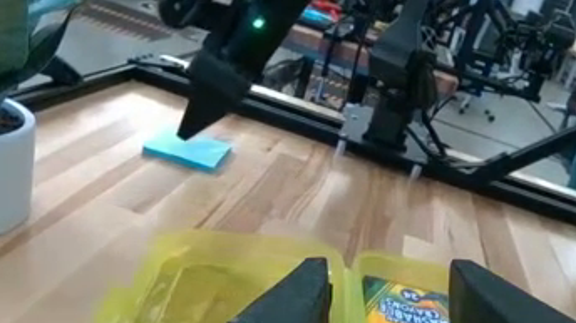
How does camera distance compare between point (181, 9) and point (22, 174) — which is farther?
point (181, 9)

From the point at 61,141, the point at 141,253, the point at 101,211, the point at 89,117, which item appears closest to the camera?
the point at 141,253

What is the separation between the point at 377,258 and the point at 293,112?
0.407 m

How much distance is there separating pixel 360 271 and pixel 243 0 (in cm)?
25.8

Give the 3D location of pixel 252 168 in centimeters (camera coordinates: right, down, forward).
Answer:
(-3.8, 0.8, 60.6)

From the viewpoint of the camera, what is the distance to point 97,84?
0.713 metres

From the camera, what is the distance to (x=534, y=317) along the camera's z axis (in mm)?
74

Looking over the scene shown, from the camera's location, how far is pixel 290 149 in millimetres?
690

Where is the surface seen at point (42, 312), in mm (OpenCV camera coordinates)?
(-141, 88, 325)

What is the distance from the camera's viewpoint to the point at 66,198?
1.472 feet

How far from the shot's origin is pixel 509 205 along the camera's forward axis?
709 mm

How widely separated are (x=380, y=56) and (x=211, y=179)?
0.252 metres

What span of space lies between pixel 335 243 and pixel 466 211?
0.779ft

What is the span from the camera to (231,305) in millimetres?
370

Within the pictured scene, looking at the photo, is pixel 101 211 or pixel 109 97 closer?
pixel 101 211

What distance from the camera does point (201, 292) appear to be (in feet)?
1.236

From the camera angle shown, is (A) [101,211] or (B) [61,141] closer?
(A) [101,211]

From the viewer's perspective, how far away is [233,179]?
1.853 ft

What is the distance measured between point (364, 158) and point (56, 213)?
41.5cm

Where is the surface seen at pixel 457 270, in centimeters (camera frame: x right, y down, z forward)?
(3.2, 2.0, 9.7)

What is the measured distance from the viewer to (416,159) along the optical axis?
0.723 metres

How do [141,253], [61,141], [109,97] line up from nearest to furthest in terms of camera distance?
1. [141,253]
2. [61,141]
3. [109,97]

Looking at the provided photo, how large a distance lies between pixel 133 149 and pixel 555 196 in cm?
56.1
